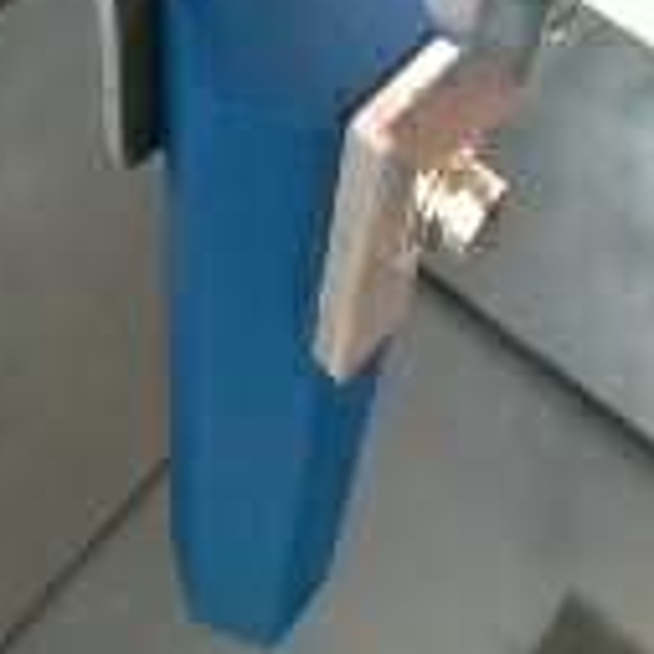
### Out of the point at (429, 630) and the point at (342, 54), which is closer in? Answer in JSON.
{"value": "point at (342, 54)"}

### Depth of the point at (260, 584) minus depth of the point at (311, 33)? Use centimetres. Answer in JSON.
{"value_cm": 7.5}

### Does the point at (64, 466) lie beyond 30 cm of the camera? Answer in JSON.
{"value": true}

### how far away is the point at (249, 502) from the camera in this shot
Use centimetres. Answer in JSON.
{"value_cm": 18.6}

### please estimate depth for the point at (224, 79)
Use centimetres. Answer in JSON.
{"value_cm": 12.5}

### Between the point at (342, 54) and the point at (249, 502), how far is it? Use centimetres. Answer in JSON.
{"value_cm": 8.6}

